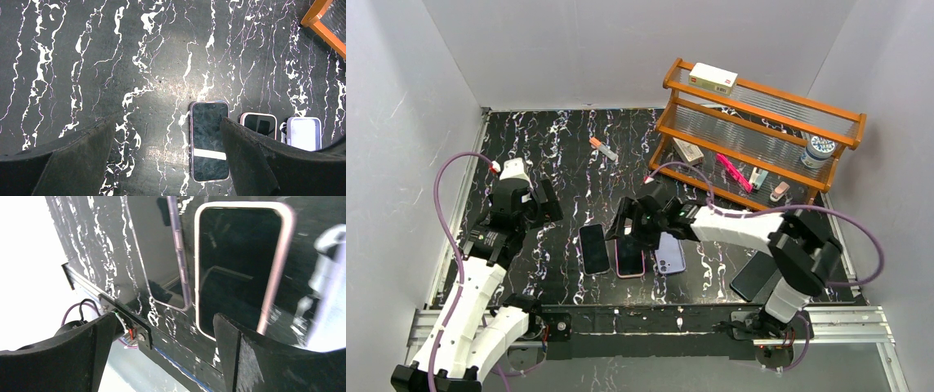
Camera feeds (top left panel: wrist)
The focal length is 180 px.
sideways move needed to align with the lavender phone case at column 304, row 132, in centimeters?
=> 28.4 cm to the right
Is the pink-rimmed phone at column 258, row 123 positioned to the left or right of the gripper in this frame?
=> right
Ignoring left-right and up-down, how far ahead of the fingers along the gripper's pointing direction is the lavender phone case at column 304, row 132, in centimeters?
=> 9.9 cm
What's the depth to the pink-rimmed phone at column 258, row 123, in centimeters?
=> 34.2 cm
